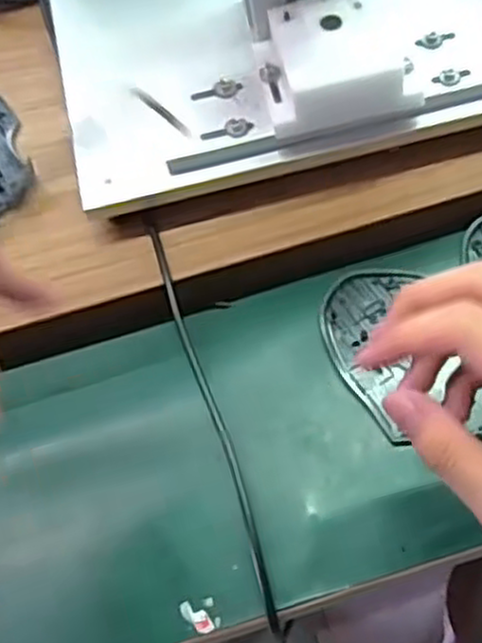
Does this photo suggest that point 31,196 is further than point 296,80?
Yes

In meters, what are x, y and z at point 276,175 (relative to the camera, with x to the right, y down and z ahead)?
(0.023, -0.082, 0.434)

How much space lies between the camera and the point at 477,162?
413 millimetres

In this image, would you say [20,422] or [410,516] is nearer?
[410,516]

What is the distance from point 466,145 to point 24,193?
0.847ft

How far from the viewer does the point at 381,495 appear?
36.3 cm

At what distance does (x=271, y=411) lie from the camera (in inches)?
15.42

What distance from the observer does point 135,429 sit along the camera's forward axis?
40.3cm

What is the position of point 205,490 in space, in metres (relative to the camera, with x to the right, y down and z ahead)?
(-0.018, 0.088, 0.379)

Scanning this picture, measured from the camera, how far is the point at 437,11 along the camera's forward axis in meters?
0.437

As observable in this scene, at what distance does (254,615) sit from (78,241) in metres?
0.225

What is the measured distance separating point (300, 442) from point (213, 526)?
0.062 meters

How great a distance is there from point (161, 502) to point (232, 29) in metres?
0.278

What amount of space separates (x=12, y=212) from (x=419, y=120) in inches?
9.39

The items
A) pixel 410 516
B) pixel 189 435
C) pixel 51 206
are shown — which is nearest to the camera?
pixel 410 516

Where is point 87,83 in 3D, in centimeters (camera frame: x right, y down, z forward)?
(-8.6, -13.6, 46.1)

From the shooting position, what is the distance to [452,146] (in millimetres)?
418

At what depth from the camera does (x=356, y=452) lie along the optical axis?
37.5cm

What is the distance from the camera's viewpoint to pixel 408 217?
42.7 centimetres

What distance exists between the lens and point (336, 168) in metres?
0.431

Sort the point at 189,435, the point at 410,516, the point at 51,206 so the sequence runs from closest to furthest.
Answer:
the point at 410,516 → the point at 189,435 → the point at 51,206

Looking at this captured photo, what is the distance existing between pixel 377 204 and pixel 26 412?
0.230m
